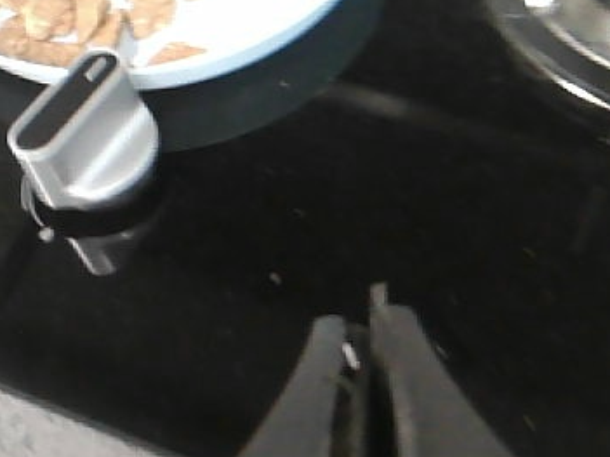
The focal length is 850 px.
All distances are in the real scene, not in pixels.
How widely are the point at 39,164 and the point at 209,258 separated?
0.187 ft

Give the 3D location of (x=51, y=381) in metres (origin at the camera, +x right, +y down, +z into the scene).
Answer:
(-0.071, 0.043, 0.253)

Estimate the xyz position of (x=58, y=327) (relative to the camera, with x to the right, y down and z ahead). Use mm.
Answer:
(-72, 29, 261)

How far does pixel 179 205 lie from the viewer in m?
0.278

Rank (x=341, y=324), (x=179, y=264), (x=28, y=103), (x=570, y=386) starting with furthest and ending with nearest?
1. (x=28, y=103)
2. (x=179, y=264)
3. (x=570, y=386)
4. (x=341, y=324)

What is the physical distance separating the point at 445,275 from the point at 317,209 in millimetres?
46

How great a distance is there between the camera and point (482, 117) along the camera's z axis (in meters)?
0.286

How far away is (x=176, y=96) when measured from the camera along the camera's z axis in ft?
0.984

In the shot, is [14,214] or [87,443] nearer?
[87,443]

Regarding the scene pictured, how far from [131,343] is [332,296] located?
0.196 feet

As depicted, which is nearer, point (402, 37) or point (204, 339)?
point (204, 339)

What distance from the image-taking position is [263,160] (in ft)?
0.932

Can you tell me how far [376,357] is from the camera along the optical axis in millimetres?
101

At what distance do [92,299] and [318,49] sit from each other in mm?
118

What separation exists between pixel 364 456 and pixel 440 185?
185 millimetres

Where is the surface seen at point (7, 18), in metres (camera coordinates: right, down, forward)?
(-0.109, -0.077, 0.315)

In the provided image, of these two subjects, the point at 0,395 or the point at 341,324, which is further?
the point at 0,395

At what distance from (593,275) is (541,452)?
0.056 metres

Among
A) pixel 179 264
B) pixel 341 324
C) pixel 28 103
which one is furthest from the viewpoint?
pixel 28 103

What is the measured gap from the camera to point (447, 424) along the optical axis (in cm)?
8.6

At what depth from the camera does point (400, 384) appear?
0.306 feet

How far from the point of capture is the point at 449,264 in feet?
0.853

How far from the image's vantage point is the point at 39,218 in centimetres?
27.9
